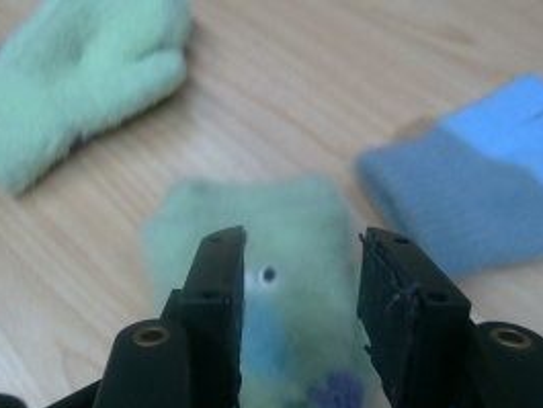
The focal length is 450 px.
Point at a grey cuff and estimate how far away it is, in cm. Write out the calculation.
Location: (533, 185)
Edges: (392, 144), (532, 259)
Size in pixels = √((532 - 392)² + (259 - 144)²) = 181 px
Physical size ≈ 6.4 cm
Distance = focal length × physical size / size in pixels = 450 × 6.4 / 181 = 15.9 cm
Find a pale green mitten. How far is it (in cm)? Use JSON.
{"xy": [66, 87], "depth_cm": 17.4}
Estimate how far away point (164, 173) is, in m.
0.182
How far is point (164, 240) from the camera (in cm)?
16.5
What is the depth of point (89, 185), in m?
0.179
